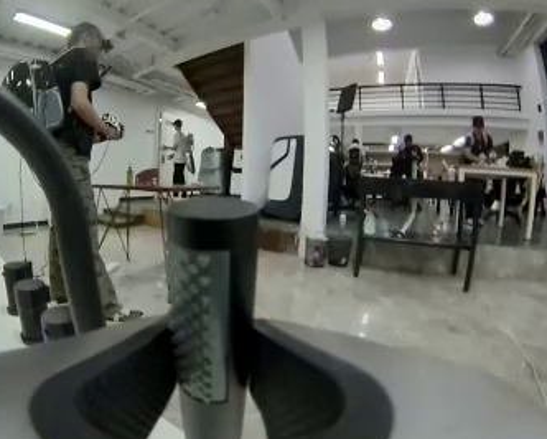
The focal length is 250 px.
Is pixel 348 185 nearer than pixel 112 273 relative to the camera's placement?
No

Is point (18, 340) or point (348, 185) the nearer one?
point (18, 340)

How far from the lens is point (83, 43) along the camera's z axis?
0.874 meters

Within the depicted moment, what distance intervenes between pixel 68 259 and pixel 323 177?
8.057 ft

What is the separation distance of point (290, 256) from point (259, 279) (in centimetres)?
72.1

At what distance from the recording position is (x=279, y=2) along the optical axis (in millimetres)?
2249

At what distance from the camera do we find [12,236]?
210.5cm

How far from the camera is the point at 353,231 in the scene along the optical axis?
8.514 feet

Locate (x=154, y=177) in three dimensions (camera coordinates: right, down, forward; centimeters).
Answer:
(-85.1, -29.8, 161.5)

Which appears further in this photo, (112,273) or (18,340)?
(112,273)

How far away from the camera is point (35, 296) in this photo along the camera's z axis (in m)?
0.223

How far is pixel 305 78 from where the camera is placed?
7.877 ft

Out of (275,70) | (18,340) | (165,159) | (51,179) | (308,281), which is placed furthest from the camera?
(165,159)

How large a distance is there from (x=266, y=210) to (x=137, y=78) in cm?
328.2

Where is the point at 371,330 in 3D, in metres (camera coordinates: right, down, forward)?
(0.585, 0.645, 1.410)

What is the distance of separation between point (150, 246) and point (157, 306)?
4.409ft

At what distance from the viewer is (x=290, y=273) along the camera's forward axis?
222.8 centimetres

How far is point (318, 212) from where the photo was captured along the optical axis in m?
2.487

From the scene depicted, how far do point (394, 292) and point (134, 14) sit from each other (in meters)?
4.051

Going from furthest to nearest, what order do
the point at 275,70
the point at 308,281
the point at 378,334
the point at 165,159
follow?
1. the point at 165,159
2. the point at 275,70
3. the point at 308,281
4. the point at 378,334

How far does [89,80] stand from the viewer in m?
0.874

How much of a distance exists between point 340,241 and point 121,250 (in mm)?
2276

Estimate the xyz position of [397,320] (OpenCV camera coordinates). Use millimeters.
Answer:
(795, 634, 1507)
